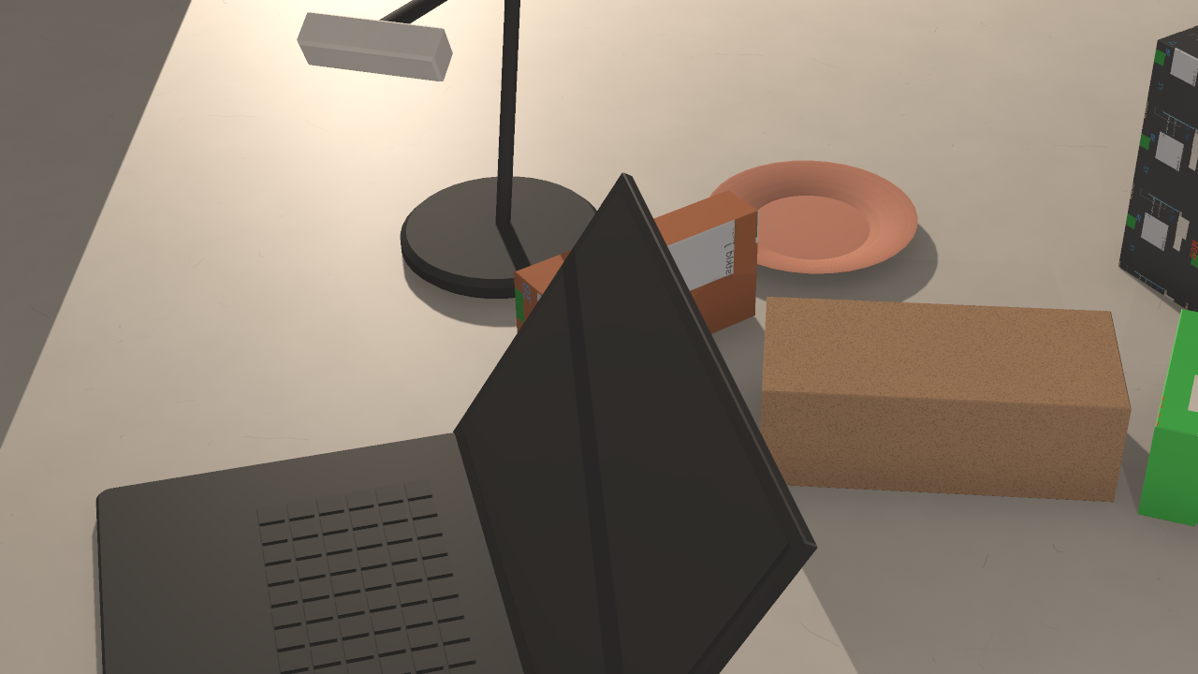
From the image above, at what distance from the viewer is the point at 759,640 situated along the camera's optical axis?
3.677ft

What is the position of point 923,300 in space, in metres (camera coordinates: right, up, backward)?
(0.242, 0.028, -1.404)

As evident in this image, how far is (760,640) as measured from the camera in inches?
44.12

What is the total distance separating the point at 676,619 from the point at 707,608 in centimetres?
2.6

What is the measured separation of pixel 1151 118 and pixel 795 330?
0.327m

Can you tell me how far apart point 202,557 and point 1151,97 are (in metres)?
0.733

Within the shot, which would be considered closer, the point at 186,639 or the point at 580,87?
the point at 186,639

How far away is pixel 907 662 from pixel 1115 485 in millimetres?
205

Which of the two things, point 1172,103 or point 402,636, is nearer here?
point 402,636

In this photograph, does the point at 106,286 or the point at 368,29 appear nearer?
the point at 368,29

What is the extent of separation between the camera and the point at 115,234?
1497 millimetres

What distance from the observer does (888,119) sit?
1.626 m

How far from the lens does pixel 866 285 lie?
55.97 inches

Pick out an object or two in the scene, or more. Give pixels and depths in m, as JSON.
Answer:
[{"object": "plate", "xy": [824, 215], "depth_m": 1.494}]

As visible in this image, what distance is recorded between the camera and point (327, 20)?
115.8cm

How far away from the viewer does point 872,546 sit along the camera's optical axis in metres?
1.186

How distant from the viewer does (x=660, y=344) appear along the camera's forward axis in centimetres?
107.5

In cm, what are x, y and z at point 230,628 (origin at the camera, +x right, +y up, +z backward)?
(-21.9, -17.3, -112.0)
